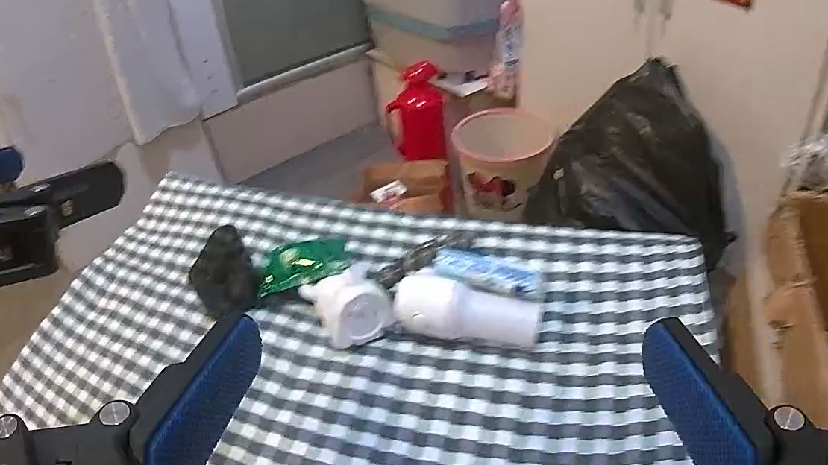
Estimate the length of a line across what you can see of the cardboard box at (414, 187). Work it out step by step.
True size ≈ 18.1 cm
Opposite edges: (359, 187), (448, 187)
Size in pixels = 448 - 359 = 89 px
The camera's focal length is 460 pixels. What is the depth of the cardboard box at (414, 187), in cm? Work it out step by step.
Depth = focal length * true size / size in pixels = 460 * 18.1 / 89 = 93.6 cm
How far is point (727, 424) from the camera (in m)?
0.07
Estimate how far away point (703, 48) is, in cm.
69.1
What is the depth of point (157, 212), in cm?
43.5
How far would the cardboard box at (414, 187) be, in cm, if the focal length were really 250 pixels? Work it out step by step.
Depth = focal length * true size / size in pixels = 250 * 18.1 / 89 = 50.8 cm
